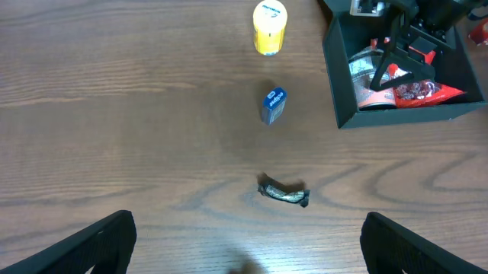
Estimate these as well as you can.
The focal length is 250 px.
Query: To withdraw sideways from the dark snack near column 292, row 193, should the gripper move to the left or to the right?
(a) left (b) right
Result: a
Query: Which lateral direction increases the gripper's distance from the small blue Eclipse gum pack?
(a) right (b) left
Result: b
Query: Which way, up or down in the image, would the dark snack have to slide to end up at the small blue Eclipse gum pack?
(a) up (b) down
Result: a
